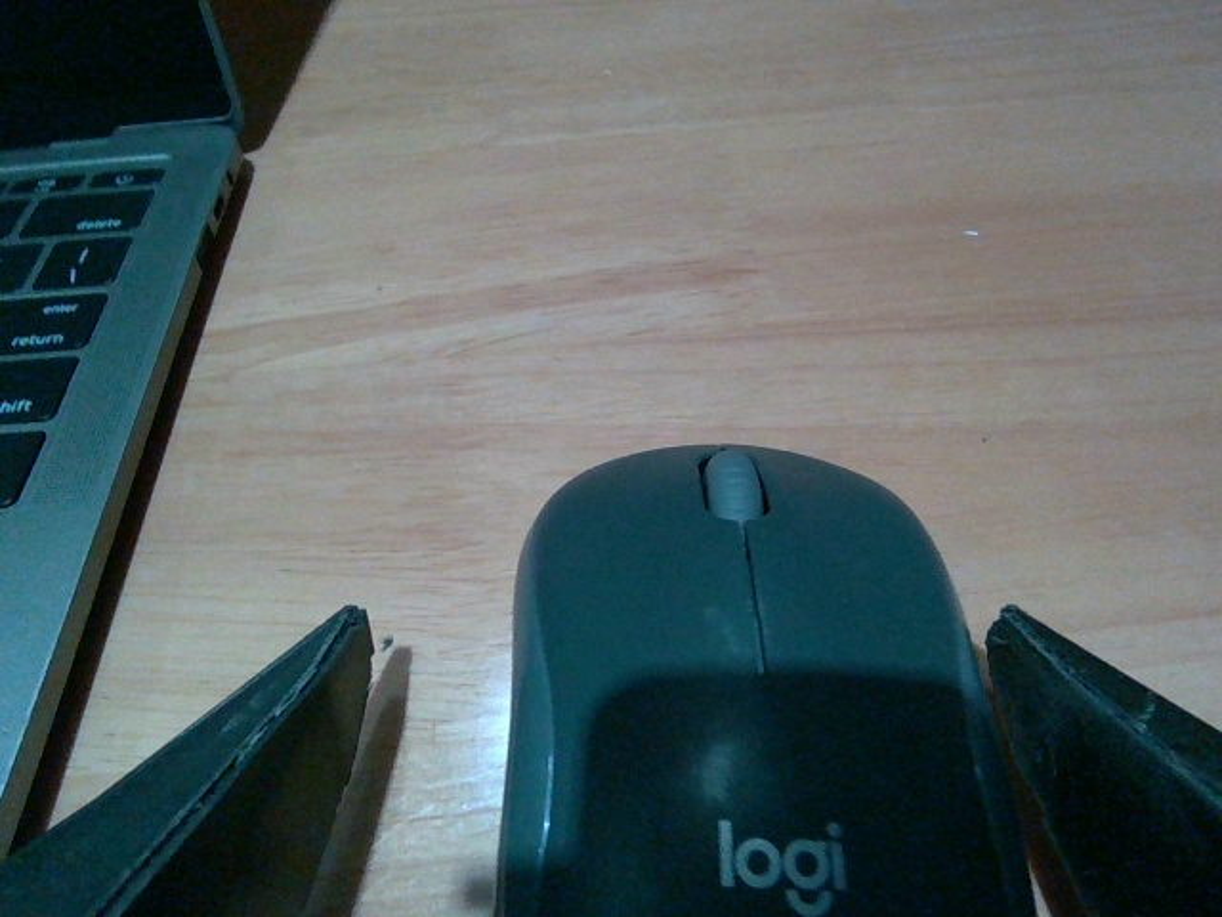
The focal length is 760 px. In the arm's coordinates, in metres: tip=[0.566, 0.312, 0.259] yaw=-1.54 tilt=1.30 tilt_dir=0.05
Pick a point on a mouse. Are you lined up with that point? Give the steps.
Mouse: pixel (757, 686)
Spot straight below the gripper: (671, 638)
Offset right in the image ≈ 0.010 m
Offset up in the image ≈ -0.013 m
Image right, in the arm's axes = (cos(yaw), sin(yaw)) = (cos(-1.54), sin(-1.54)) = (0.031, -1.000)
Image up, in the arm's axes = (-sin(yaw), cos(yaw)) = (1.000, 0.031)
Move = offset right × image right + offset up × image up = 0.010 × (0.031, -1.000) + (-0.013) × (1.000, 0.031) = (-0.013, -0.010) m
New position = tip + move = (0.566, 0.312) + (-0.013, -0.010) = (0.553, 0.302) m
Distance to move = √((-0.013)² + (-0.010)²) = 0.016 m
Lined up (within 0.02 m)? 0.016 < 0.02, so yes
